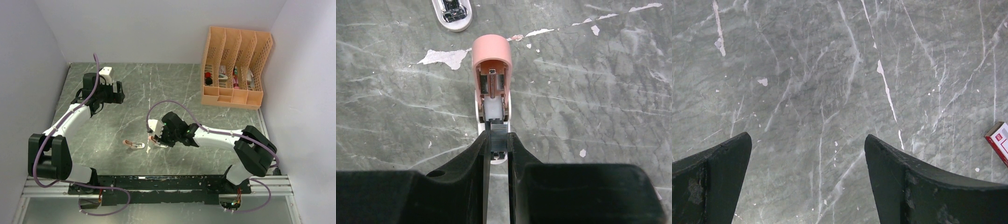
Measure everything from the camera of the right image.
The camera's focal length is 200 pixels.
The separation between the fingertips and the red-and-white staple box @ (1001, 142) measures 351 millimetres.
